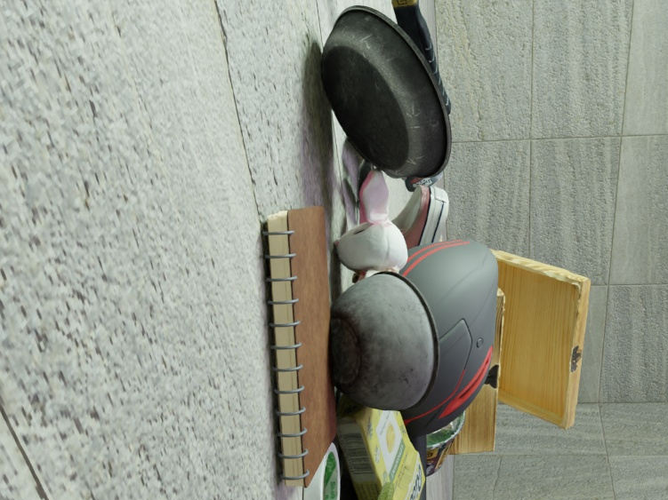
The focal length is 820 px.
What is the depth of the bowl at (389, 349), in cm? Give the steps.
Endpoints: (385, 271), (384, 410)
Real size ≈ 13.8 cm
Apparent size = √((385 − 384)² + (410 − 271)²) = 139 px
Distance from the camera = focal length × real size / apparent size = 820 × 13.8 / 139 = 81.4 cm
